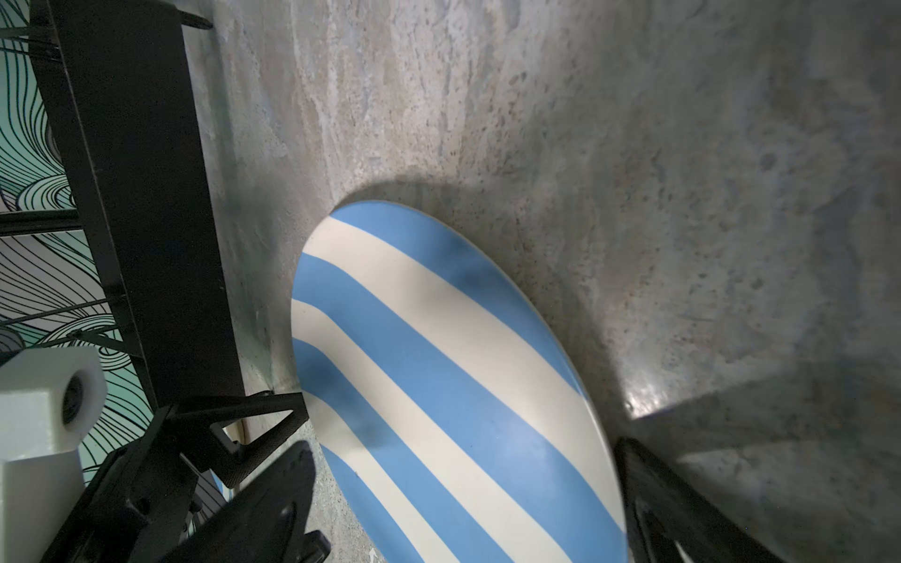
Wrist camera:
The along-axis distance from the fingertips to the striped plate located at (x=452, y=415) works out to 28 millimeters.
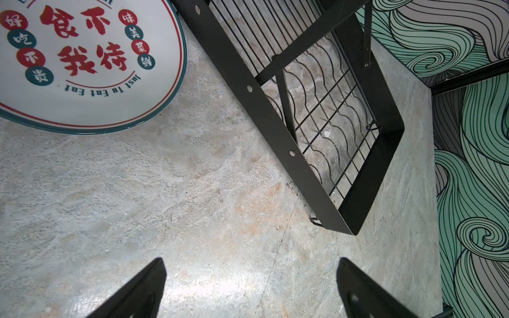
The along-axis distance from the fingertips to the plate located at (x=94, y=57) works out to 158 millimeters.
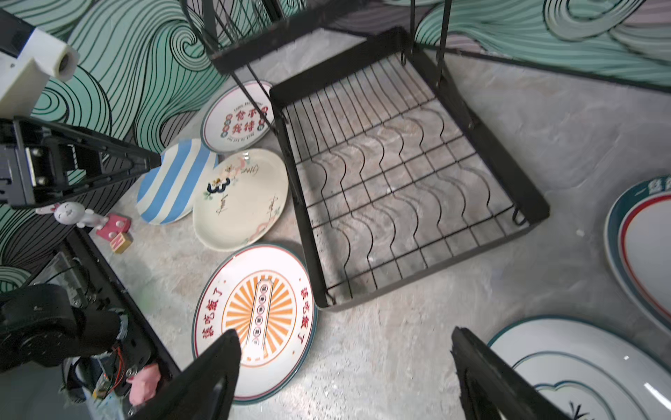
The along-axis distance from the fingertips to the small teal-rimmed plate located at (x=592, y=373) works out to 82 millimeters.
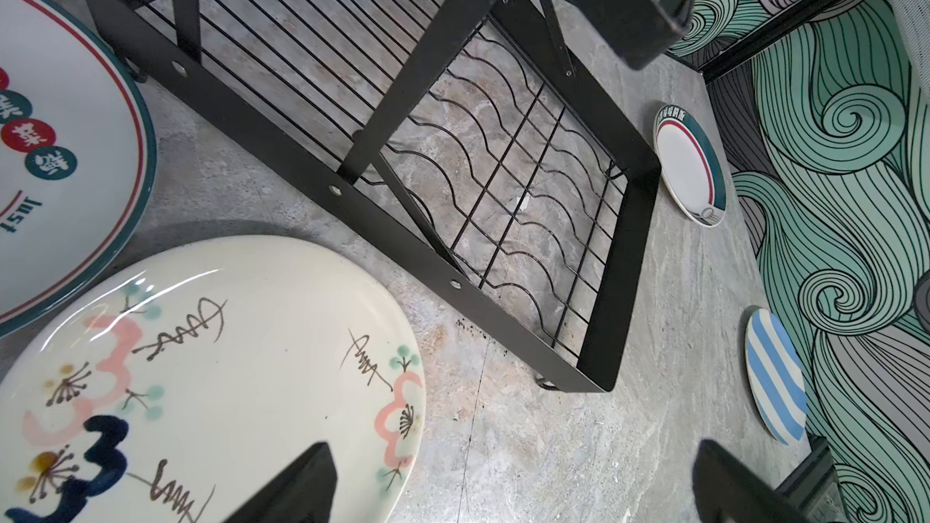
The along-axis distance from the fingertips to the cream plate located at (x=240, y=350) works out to 115 millimeters.
